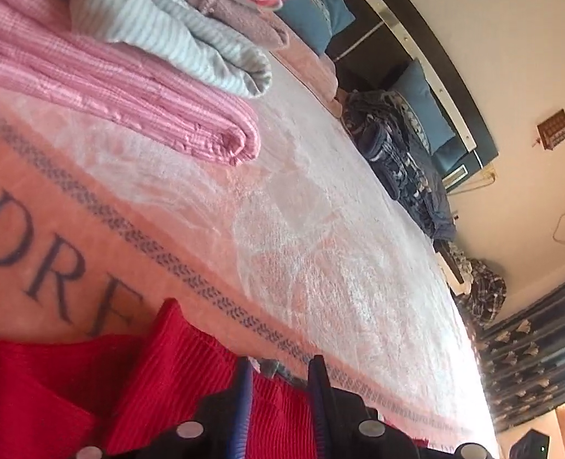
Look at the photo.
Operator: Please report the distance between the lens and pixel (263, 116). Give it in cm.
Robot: The depth is 51.1 centimetres.
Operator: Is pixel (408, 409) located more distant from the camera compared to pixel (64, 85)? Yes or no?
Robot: Yes.
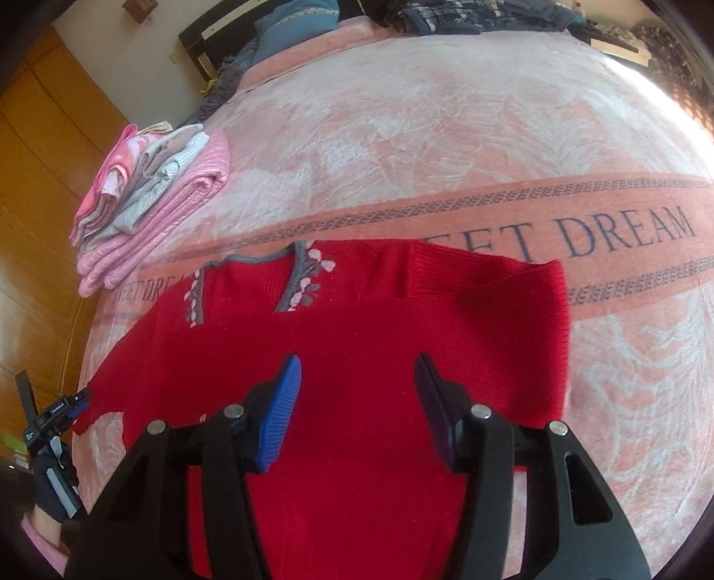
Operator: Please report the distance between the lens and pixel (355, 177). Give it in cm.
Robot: The depth is 29.8 centimetres.
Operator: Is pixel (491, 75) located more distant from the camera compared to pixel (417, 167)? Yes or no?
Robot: Yes.
